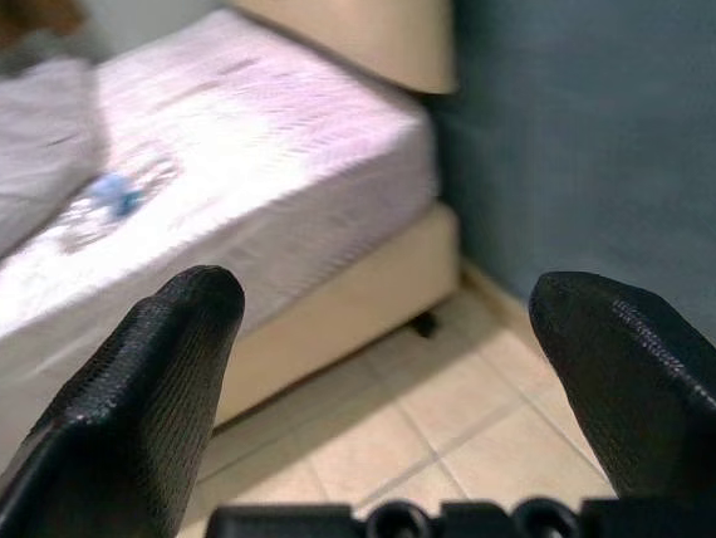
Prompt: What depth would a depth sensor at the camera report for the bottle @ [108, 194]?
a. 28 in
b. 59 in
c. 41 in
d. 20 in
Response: a

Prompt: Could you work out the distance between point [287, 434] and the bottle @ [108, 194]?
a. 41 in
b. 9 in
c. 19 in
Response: c

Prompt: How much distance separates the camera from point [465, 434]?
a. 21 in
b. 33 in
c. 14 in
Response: b

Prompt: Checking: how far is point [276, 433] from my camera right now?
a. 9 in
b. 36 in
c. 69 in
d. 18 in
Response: b

